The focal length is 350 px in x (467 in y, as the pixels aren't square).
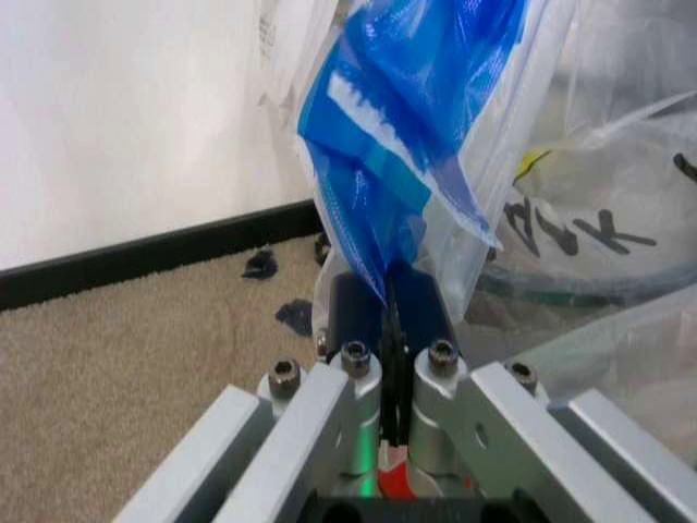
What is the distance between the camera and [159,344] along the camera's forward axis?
482 millimetres

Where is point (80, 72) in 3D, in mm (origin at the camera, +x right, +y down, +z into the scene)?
(-317, -173, 418)

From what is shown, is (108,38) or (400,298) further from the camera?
(108,38)

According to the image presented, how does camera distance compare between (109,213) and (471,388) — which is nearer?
(471,388)

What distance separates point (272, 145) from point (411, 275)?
1.520 feet

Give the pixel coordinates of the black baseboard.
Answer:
(143, 256)

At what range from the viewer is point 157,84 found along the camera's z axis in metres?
0.448

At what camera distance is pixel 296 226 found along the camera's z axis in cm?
60.2

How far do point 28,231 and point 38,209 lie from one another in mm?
31

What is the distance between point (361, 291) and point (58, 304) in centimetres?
60.5

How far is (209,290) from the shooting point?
1.778 ft

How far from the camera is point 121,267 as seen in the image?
0.542m

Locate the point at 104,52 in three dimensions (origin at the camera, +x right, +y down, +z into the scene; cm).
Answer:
(-28.7, -19.0, 41.6)

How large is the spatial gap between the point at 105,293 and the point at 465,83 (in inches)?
23.44

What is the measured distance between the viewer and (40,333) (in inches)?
19.40

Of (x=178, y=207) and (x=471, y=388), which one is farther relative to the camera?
(x=178, y=207)

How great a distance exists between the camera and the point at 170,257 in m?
0.560

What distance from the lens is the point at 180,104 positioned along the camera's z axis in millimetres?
466
